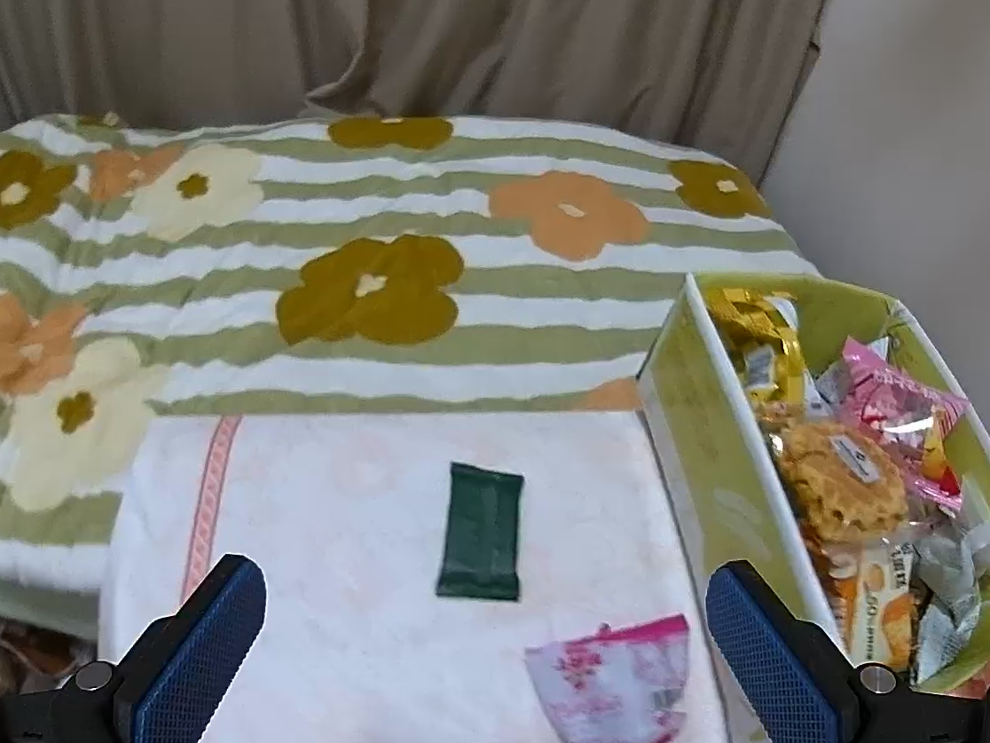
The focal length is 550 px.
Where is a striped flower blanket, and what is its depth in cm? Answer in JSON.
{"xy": [86, 280], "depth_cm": 73.9}
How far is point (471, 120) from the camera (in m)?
1.098
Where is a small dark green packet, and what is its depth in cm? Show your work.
Location: (480, 541)
Endpoints: (446, 529), (517, 538)
Size in pixels = √((517 - 446)² + (538 - 529)²) = 72 px
True size ≈ 4.7 cm
Depth = focal length · true size / size in pixels = 550 · 4.7 / 72 = 35.9 cm
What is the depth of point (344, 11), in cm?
92.1
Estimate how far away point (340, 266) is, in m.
0.795
